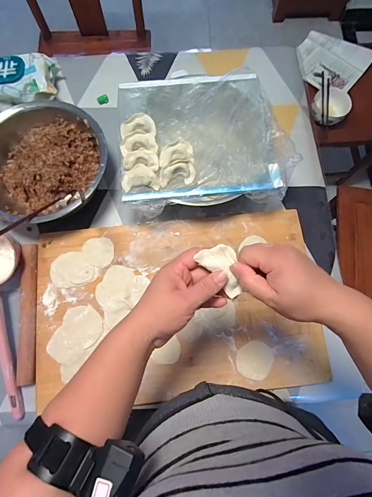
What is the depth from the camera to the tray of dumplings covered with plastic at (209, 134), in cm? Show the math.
Opposite edges: (120, 156), (301, 158)
True size across the line of sight ≈ 35.5 cm
Apparent size = √((301 − 120)² + (158 − 156)²) = 181 px
Focal length ≈ 290 px
Depth = focal length × true size ÷ apparent size = 290 × 35.5 ÷ 181 = 56.9 cm
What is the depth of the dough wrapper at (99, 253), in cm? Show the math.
Opposite edges: (81, 251), (114, 251)
True size across the line of sight ≈ 6.8 cm
Apparent size = 114 − 81 = 33 px
Depth = focal length × true size ÷ apparent size = 290 × 6.8 ÷ 33 = 59.8 cm
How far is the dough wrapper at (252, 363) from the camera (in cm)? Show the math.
Opposite edges: (255, 340), (255, 381)
True size across the line of sight ≈ 7.9 cm
Apparent size = 381 − 340 = 41 px
Depth = focal length × true size ÷ apparent size = 290 × 7.9 ÷ 41 = 55.9 cm
